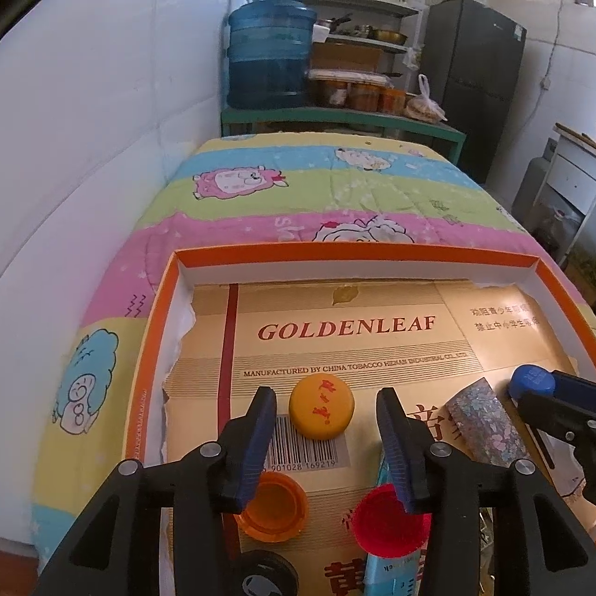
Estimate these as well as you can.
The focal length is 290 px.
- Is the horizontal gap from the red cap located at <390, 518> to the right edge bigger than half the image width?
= no
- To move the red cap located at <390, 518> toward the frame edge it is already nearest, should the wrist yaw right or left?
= left
